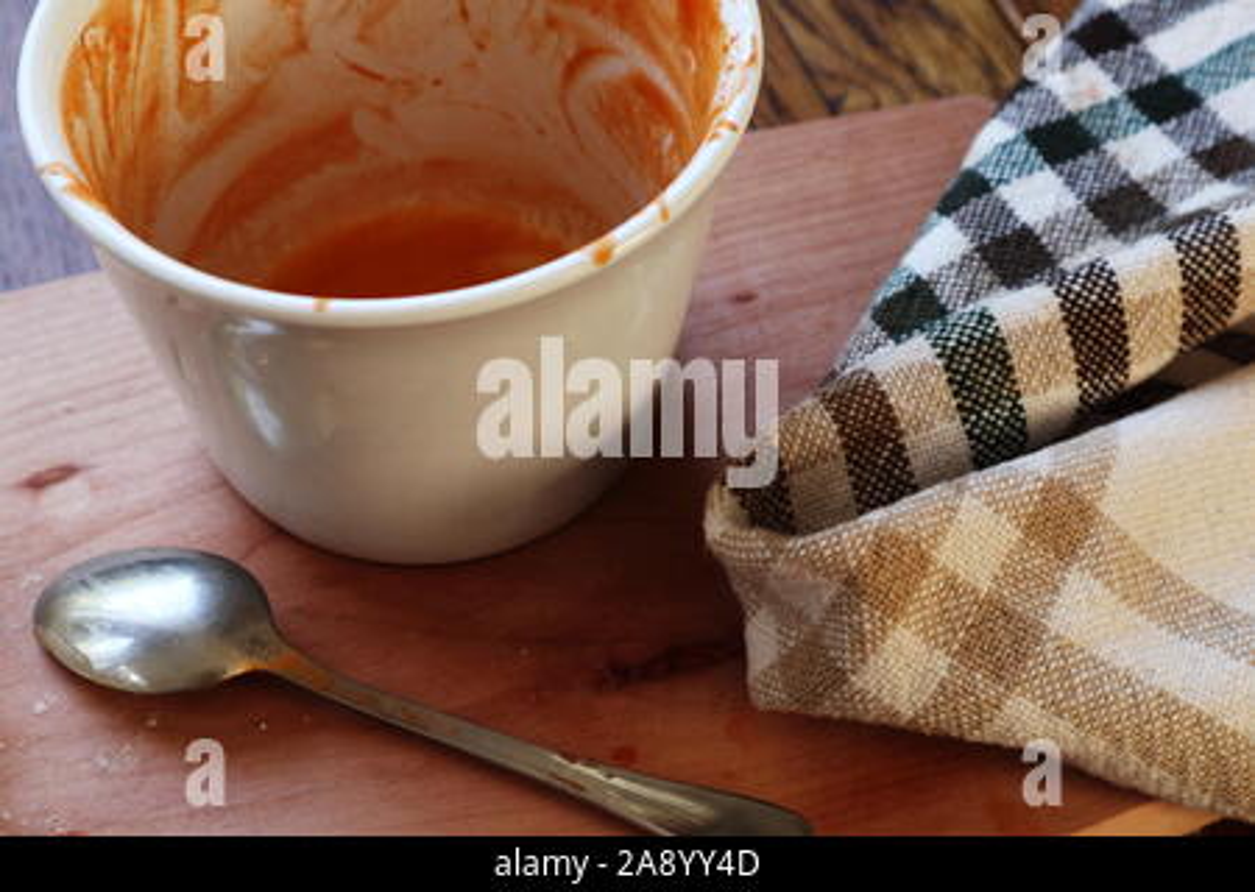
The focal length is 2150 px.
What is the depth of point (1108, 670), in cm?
37.2
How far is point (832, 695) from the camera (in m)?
0.37
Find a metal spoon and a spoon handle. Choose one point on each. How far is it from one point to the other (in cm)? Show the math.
Metal spoon: at (241, 639), depth ≈ 38.2 cm
Spoon handle: at (559, 767), depth ≈ 37.1 cm
Gap across the image ≈ 6.1 cm
Depth gap = 38.2 − 37.1 = 1.1 cm
Total distance = √(gap across the image² + depth gap²) = √(6.1² + 1.1²) = 6.2 cm
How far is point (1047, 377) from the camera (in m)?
0.40
